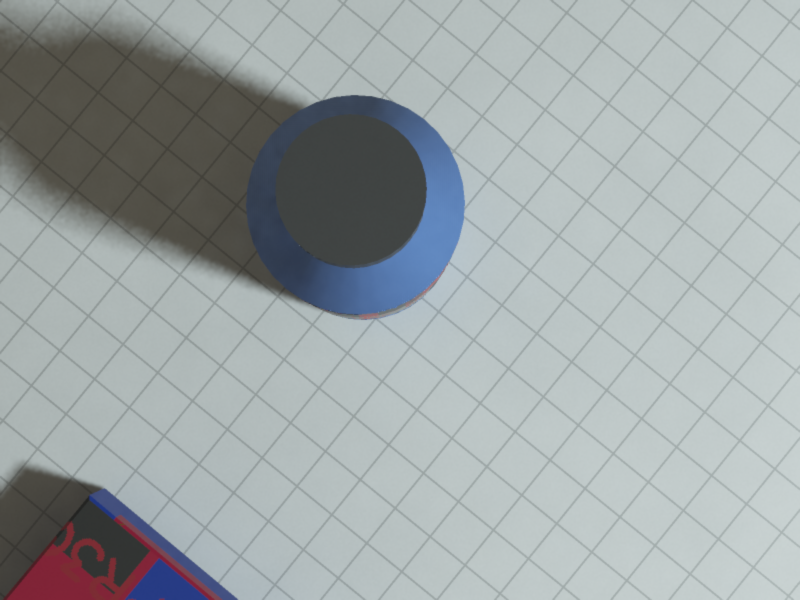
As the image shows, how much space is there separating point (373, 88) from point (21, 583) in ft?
0.507

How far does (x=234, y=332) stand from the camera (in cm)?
50.2

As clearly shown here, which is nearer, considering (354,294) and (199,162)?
(354,294)

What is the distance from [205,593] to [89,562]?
29 millimetres

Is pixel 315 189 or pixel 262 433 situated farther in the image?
pixel 262 433

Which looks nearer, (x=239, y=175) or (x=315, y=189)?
(x=315, y=189)

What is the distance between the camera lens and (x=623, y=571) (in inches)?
19.68

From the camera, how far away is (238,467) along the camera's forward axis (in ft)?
1.642

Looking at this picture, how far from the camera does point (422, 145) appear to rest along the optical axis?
0.407 metres

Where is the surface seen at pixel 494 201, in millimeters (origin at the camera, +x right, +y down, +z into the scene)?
(25, -26, 502)

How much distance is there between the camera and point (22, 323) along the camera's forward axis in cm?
50.2

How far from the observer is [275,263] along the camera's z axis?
41.3 cm

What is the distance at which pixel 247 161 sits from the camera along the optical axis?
50.3cm

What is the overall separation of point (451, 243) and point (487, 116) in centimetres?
9.5

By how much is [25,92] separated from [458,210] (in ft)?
0.477

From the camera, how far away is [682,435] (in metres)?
0.501

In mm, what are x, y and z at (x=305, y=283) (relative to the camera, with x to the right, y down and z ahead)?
(-20, -4, 410)
